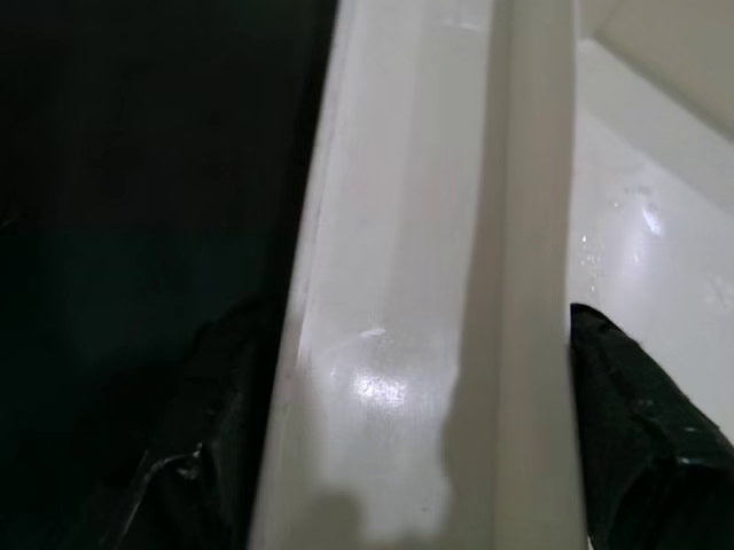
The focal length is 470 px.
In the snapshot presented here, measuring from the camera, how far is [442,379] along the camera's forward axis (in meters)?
0.110

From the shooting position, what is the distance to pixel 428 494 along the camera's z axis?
0.329 feet

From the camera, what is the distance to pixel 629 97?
0.601 ft

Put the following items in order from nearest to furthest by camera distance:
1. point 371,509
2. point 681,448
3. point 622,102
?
point 681,448 < point 371,509 < point 622,102

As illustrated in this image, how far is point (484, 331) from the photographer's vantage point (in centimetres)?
11.7

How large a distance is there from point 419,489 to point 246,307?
0.177 ft

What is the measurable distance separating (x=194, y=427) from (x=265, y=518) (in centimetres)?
3.3

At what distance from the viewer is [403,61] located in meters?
0.147

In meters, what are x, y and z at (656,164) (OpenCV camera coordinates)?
(0.107, -0.040, 0.173)

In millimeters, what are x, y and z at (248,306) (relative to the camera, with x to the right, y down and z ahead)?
(-24, 7, 92)

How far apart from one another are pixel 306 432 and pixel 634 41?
192 mm

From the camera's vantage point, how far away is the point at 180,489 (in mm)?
62

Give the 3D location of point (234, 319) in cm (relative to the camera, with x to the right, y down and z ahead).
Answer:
(-2.5, 0.9, 8.5)

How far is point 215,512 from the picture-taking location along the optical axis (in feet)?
0.219

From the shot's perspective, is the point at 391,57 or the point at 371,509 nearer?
the point at 371,509

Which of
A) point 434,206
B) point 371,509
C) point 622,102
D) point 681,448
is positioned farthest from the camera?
point 622,102

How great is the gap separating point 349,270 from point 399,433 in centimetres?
4.1

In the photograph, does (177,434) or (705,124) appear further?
(705,124)

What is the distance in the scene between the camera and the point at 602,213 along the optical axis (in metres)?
0.159

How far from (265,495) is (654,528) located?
6.2cm

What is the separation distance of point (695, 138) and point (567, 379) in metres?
0.154

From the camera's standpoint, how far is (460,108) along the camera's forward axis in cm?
14.8

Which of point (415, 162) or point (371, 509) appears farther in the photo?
point (415, 162)
